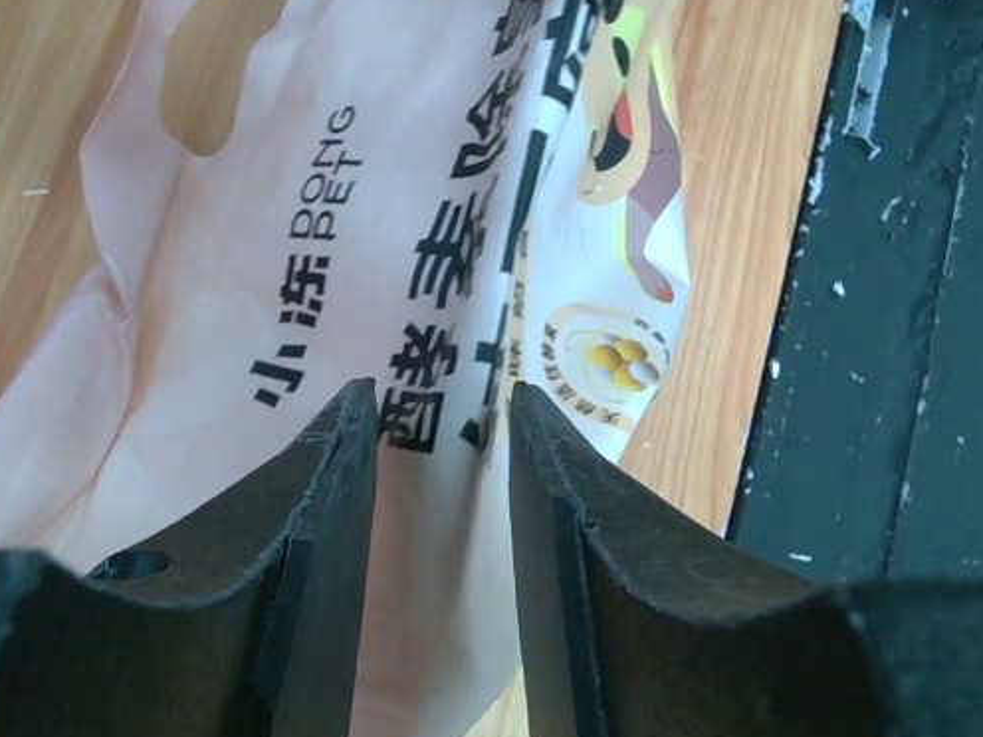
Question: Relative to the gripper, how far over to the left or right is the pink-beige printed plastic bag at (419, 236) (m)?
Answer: Centering the tool tip on the pink-beige printed plastic bag at (419, 236) calls for a sideways translation of 0.005 metres to the left.

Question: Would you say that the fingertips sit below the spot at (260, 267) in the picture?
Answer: Yes.

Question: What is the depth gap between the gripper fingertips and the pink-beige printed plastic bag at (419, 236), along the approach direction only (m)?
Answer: Along the gripper's pointing direction, the pink-beige printed plastic bag at (419, 236) lies ahead of the fingertips by 0.033 metres.

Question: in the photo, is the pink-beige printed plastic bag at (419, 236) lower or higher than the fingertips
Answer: The pink-beige printed plastic bag at (419, 236) is higher in the photo.

